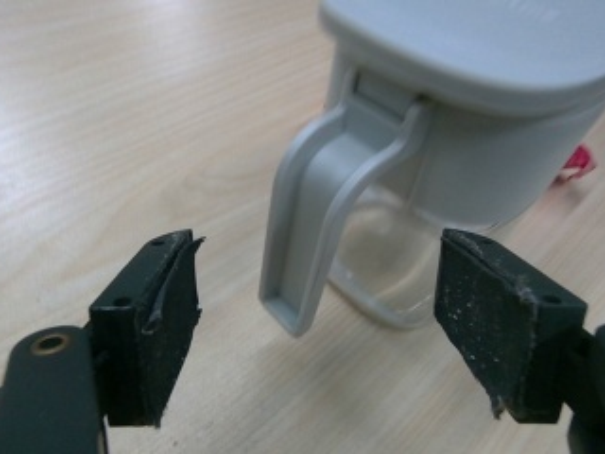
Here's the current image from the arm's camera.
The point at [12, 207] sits 0.194 meters from the camera.
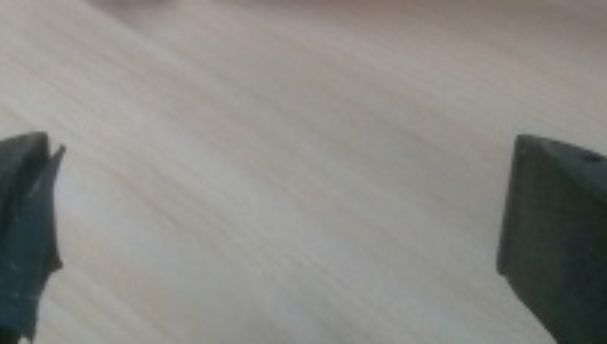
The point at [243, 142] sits 0.162 meters from the camera.
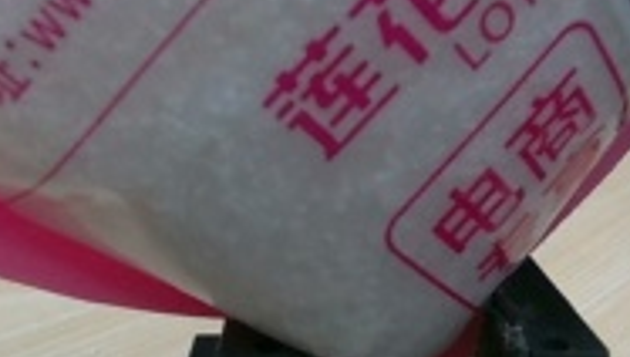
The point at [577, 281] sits 0.233 meters from the camera.
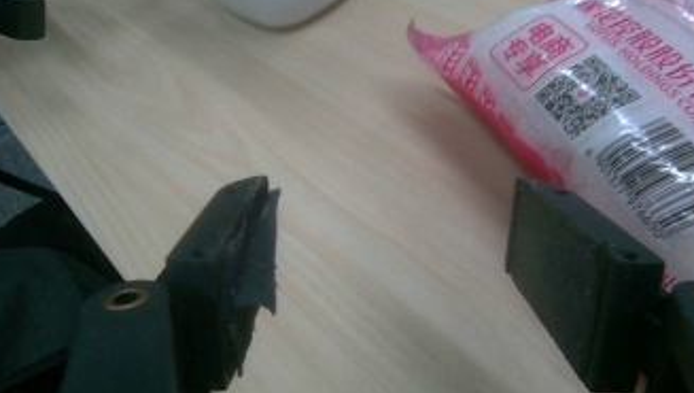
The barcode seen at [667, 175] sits 0.115 meters from the camera.
